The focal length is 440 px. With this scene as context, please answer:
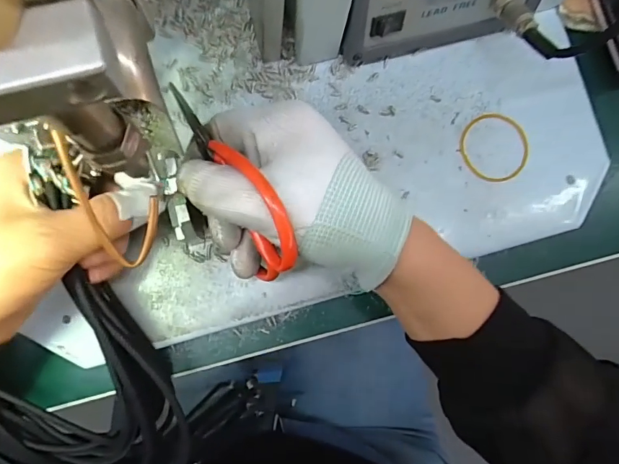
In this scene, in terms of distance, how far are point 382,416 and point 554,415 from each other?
0.891 ft

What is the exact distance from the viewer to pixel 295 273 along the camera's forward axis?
27.9cm

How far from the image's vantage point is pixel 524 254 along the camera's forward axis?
11.95 inches

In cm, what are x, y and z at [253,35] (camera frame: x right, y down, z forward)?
(-3.7, -13.0, 29.4)

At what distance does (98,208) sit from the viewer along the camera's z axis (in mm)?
209

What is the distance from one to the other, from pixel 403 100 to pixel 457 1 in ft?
0.212

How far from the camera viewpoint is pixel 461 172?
11.63 inches

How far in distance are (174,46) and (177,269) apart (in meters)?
0.145

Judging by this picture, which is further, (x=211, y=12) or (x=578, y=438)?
(x=211, y=12)

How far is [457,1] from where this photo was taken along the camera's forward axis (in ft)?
0.897

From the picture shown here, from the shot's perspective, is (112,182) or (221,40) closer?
(112,182)

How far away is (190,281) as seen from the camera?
0.897 feet

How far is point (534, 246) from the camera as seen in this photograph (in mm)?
301

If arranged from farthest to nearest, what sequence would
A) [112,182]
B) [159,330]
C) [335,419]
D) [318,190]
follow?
[335,419] > [159,330] > [112,182] > [318,190]

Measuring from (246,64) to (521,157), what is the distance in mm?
193

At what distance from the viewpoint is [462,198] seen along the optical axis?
0.964ft

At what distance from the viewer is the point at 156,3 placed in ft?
0.960

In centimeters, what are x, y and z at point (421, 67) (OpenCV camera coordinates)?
(7.6, -11.2, 30.3)

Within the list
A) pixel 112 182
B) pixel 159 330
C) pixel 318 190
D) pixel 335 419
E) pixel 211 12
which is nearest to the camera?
pixel 318 190

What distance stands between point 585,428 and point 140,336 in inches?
9.53

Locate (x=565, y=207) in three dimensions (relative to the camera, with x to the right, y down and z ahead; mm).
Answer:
(169, -16, 294)

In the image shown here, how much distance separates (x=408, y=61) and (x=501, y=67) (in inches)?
2.57

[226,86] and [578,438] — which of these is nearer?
[578,438]
